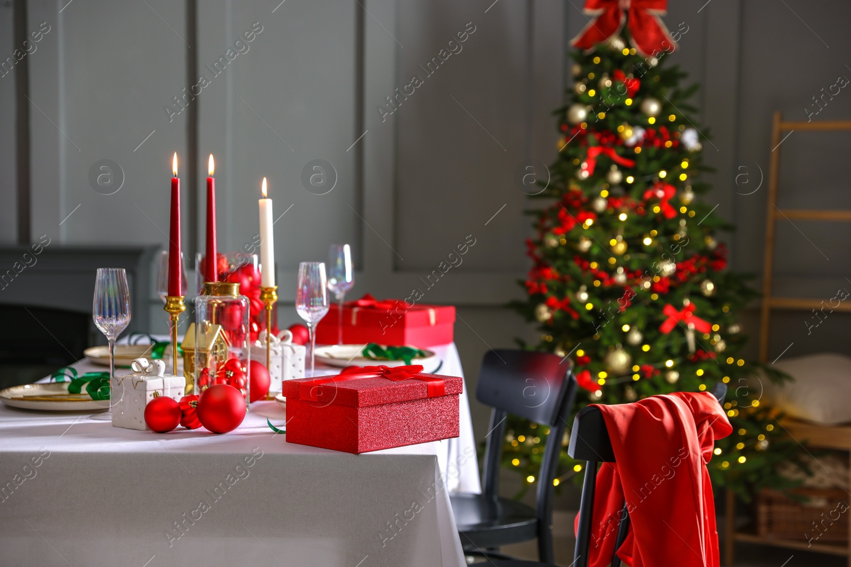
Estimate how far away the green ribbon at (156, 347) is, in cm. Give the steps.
Opposite edges: (125, 337), (183, 353)
Actual size: about 13.2 cm
Apparent size = sqrt((183 - 125)^2 + (353 - 337)^2) = 60 px
Focal length: about 1820 px
Depth = focal length * actual size / apparent size = 1820 * 13.2 / 60 = 400.4 cm
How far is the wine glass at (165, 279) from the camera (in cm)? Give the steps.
Opposite edges: (164, 250), (164, 302)
Actual size: about 11.6 cm
Apparent size = 302 - 250 = 52 px
Depth = focal length * actual size / apparent size = 1820 * 11.6 / 52 = 406.0 cm
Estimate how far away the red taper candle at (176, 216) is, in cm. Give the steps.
Opposite edges: (175, 153), (175, 296)
Actual size: about 27.0 cm
Apparent size = 296 - 153 = 143 px
Depth = focal length * actual size / apparent size = 1820 * 27.0 / 143 = 343.6 cm
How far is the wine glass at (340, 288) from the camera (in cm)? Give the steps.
Opposite edges: (341, 244), (341, 344)
Actual size: about 23.5 cm
Apparent size = 344 - 244 = 100 px
Depth = focal length * actual size / apparent size = 1820 * 23.5 / 100 = 427.7 cm
